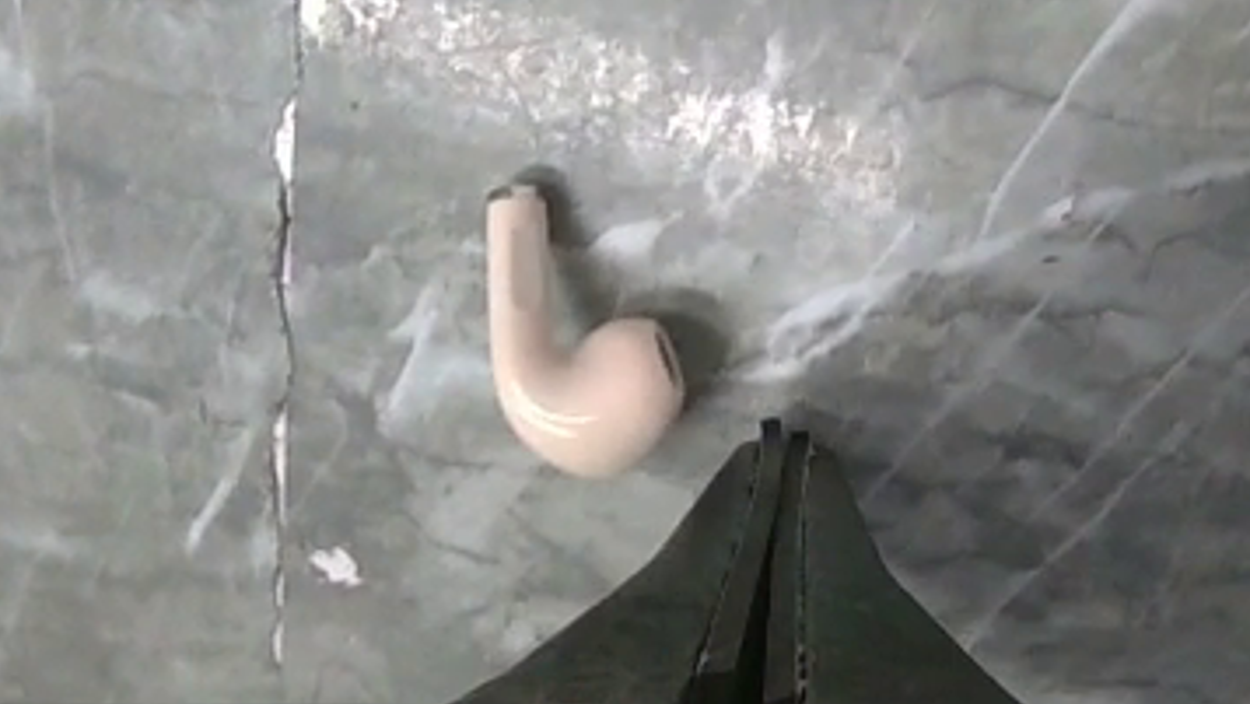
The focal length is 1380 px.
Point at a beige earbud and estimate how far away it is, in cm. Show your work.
Pixel: (586, 408)
Edges: (491, 272), (650, 449)
Span in pixels = √((650 - 491)² + (449 - 272)²) = 238 px
True span ≈ 2.5 cm
Depth = focal length · true span / span in pixels = 1380 · 2.5 / 238 = 14.5 cm
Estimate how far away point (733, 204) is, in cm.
14.2
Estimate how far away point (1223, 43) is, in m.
0.12
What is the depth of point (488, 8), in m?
0.14
